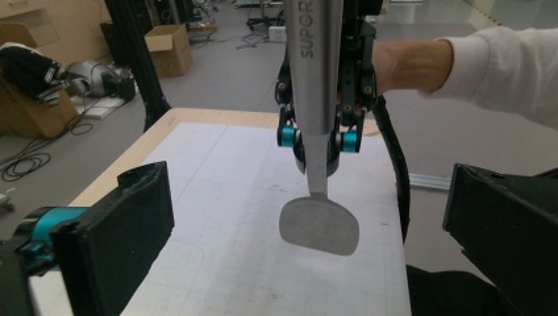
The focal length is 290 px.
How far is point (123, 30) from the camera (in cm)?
121.3
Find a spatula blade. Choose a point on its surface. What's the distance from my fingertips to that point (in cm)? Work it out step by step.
Where the fingertips would meet: pixel (303, 176), depth ≈ 11.4 cm
Spatula blade: pixel (320, 224), depth ≈ 31.0 cm
Forward = object depth - fingertip depth = 31.0 - 11.4 = 19.6 cm
Right of the fingertips ≈ 3.5 cm
Down from the fingertips ≈ 6.5 cm
Total distance = sqrt(forward^2 + right^2 + down^2) = sqrt(19.6^2 + 3.5^2 + 6.5^2) = 20.9 cm
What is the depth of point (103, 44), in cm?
275.7
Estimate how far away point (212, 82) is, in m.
2.419
